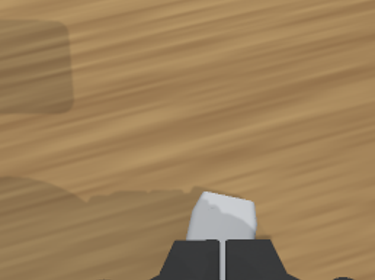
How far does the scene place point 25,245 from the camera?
196mm

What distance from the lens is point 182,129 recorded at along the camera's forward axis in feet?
0.69

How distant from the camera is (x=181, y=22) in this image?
22.6 centimetres

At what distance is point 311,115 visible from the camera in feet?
0.70

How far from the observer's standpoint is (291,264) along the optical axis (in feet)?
0.64

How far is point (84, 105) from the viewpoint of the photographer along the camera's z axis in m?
0.21

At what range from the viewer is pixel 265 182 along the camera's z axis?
0.20 m

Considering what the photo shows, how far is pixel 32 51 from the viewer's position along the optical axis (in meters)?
0.22
